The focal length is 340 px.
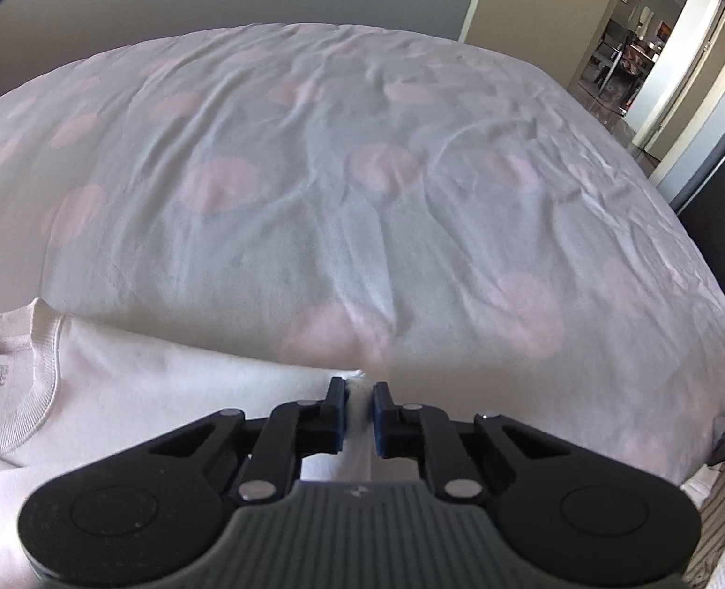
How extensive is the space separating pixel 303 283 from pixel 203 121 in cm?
23.9

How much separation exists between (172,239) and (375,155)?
198 mm

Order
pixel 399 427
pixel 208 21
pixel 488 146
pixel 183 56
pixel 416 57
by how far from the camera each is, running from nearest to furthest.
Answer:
pixel 399 427, pixel 488 146, pixel 183 56, pixel 416 57, pixel 208 21

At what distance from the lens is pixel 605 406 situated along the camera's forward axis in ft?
0.720

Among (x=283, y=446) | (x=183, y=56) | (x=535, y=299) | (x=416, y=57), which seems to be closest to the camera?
(x=283, y=446)

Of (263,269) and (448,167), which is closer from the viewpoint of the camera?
(263,269)

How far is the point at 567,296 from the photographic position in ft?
0.878

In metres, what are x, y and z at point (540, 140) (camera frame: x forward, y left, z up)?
(0.413, -0.249, 0.219)

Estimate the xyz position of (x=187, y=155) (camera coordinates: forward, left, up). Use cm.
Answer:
(28.5, 16.6, 13.4)

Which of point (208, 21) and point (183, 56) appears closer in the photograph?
point (183, 56)

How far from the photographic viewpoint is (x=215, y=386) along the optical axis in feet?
0.606

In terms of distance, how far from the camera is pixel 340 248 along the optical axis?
25.2 cm

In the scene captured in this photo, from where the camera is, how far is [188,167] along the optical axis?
0.276 meters

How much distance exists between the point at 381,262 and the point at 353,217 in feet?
0.153

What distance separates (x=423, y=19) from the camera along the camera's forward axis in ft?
3.646

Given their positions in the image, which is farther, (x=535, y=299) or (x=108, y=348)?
(x=535, y=299)

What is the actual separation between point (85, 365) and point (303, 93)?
368mm

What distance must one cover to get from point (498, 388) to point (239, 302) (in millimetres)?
179

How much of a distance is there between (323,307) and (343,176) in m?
0.131

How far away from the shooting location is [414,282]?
246mm

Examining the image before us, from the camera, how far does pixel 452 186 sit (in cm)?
31.1

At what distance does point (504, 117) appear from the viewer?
425mm

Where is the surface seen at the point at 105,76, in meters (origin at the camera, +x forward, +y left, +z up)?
(0.375, 0.426, 0.368)
